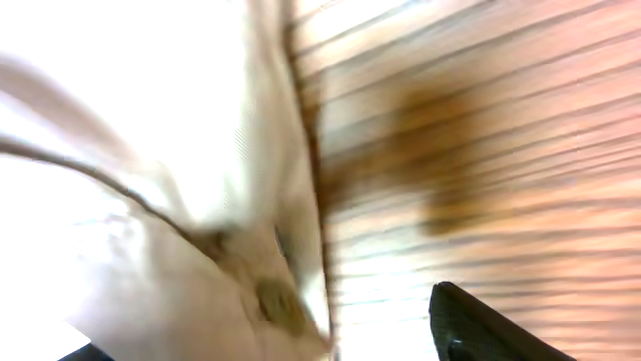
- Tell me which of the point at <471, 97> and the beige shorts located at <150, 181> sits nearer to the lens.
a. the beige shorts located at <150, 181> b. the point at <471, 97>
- b
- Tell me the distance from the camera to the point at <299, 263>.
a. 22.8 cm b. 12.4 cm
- b
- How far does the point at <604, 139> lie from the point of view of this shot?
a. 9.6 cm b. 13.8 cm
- a
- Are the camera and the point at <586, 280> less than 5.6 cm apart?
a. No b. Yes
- a
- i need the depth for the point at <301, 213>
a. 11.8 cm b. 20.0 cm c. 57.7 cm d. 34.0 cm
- a
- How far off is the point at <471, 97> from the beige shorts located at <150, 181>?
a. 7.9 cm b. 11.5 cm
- b
